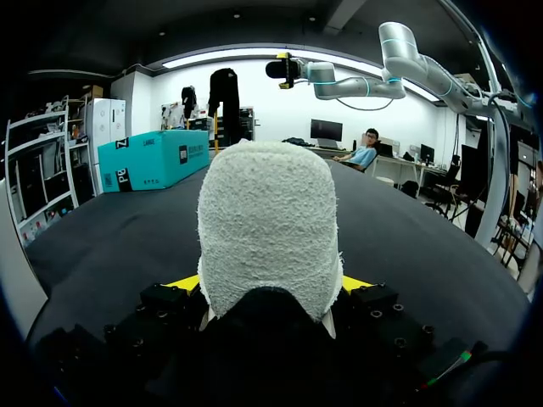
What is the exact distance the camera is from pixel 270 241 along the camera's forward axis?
6.1cm

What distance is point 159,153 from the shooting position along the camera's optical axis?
37.6 centimetres

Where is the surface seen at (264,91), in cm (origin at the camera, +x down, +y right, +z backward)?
(-210.4, -10.2, -273.7)

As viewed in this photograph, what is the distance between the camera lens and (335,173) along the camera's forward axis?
25.07 inches

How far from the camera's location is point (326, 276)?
0.222 ft

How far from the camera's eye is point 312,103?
2808 millimetres

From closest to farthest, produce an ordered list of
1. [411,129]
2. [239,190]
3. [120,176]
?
1. [239,190]
2. [120,176]
3. [411,129]

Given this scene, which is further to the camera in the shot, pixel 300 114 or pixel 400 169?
pixel 400 169

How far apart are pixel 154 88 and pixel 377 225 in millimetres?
4371

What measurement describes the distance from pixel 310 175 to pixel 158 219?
279 mm

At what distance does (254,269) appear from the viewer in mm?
62

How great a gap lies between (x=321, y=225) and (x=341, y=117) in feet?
11.671

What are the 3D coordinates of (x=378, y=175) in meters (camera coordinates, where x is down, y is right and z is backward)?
(-0.688, 2.278, -3.217)

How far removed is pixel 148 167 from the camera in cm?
38.6

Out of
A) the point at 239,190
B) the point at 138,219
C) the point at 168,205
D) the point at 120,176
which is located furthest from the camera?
the point at 120,176

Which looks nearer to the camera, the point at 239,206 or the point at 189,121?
the point at 239,206

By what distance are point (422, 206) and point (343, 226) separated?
0.989 feet

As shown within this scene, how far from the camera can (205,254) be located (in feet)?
0.222

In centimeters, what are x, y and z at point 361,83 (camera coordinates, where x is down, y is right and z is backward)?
(-53.6, 39.2, -56.0)

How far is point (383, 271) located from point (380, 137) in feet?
12.330

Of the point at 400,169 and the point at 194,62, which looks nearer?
the point at 194,62

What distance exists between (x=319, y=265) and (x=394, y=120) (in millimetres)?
4278

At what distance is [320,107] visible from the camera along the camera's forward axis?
2.832 m
